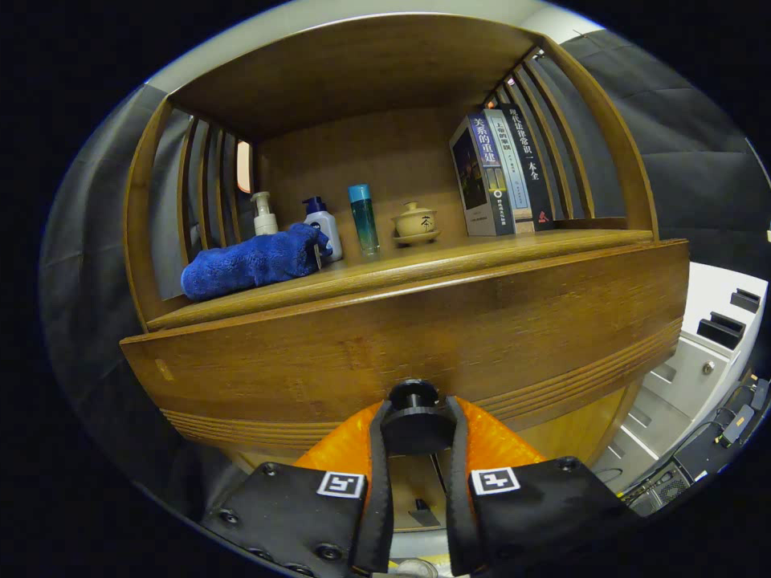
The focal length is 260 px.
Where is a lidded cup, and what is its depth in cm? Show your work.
Pixel: (414, 220)
Edges: (394, 225), (435, 220)
Size in pixels = sqrt((435 - 394)**2 + (225 - 220)**2) = 41 px
Real size ~ 7.1 cm
Distance from the camera = focal length * real size / size in pixels = 260 * 7.1 / 41 = 45.0 cm
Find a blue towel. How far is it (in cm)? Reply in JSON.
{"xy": [251, 261], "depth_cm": 22.7}
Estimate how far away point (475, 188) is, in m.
0.402
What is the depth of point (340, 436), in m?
0.099
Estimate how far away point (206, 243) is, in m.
0.277
